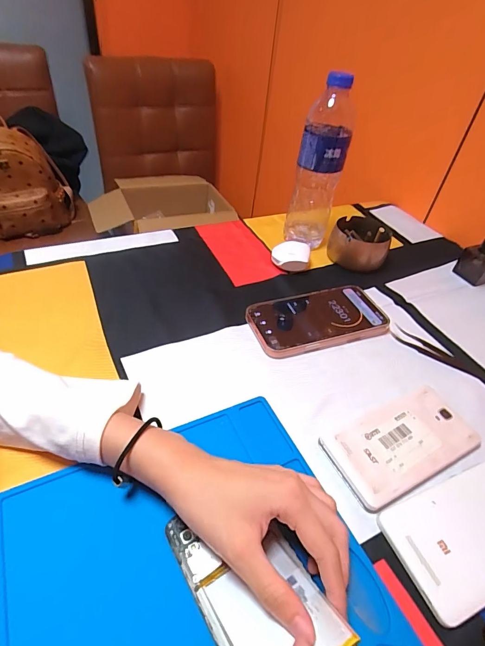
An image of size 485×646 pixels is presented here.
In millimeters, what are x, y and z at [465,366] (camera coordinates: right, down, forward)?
(257, 50, 422)

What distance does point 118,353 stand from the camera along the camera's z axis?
38.1 cm

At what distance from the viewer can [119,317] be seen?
0.425 metres

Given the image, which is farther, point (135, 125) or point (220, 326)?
point (135, 125)

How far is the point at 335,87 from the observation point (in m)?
0.439

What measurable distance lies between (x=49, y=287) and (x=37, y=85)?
39.71 inches

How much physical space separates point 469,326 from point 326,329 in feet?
0.694

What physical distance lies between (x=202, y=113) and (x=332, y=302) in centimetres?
103.8

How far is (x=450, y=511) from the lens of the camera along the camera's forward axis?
29.0 centimetres

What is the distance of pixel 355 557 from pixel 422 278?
1.375ft

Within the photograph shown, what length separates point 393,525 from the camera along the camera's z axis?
28.0 centimetres

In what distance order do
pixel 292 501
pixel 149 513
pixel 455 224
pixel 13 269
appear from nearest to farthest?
1. pixel 292 501
2. pixel 149 513
3. pixel 13 269
4. pixel 455 224

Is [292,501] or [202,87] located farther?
[202,87]

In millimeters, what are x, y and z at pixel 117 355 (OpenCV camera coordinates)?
(-129, 34, 379)

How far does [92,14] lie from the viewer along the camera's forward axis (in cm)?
161.1

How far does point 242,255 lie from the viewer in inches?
21.53

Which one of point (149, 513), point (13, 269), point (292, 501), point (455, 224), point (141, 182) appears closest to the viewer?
point (292, 501)

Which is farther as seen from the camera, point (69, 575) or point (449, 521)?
point (449, 521)

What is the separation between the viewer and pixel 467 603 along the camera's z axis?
249 millimetres

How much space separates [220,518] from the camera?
0.226 meters

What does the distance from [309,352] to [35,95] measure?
1211 mm

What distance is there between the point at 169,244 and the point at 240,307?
181 mm

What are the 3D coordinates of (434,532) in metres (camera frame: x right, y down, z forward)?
(0.145, 0.158, 0.277)
